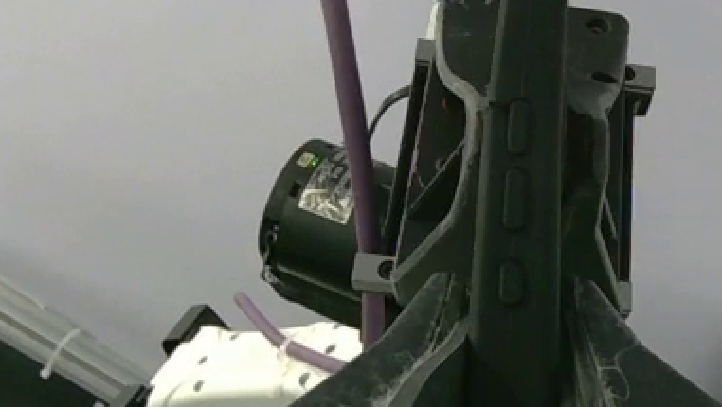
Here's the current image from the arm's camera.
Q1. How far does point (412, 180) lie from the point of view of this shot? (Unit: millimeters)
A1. Around 247 millimeters

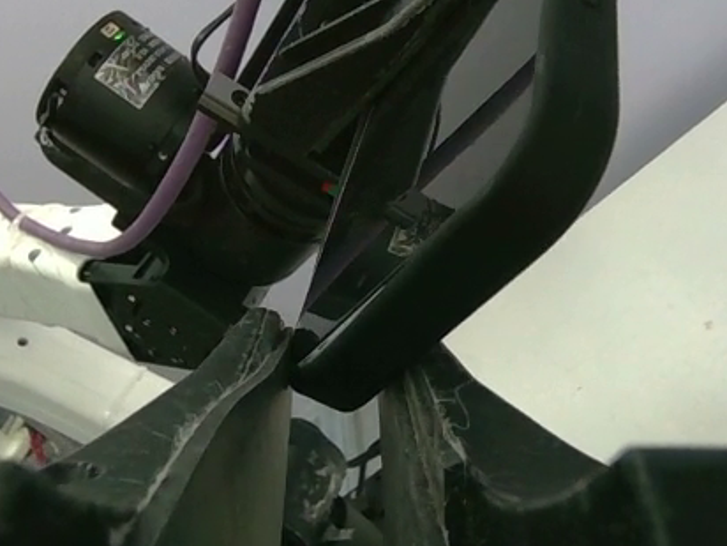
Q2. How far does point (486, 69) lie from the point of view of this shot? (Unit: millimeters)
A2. Around 126 millimeters

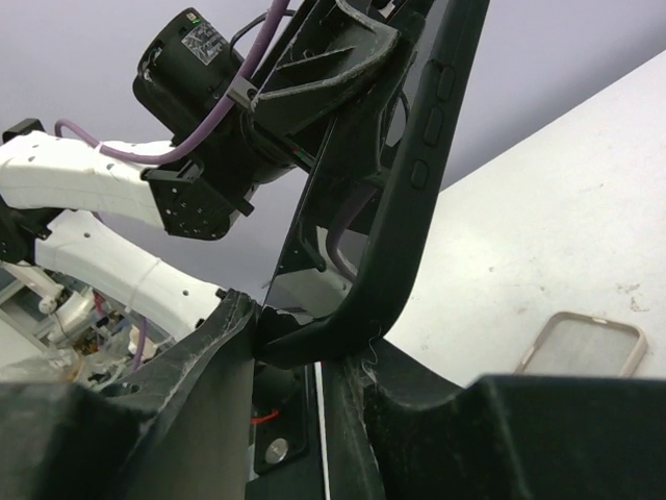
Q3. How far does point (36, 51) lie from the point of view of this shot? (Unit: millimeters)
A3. Around 599 millimeters

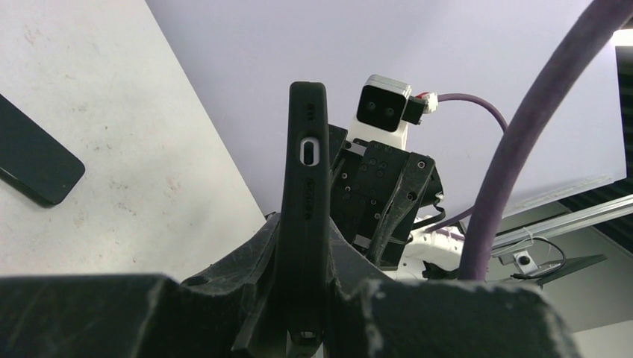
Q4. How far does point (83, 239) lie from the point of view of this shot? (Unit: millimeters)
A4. Around 347 millimeters

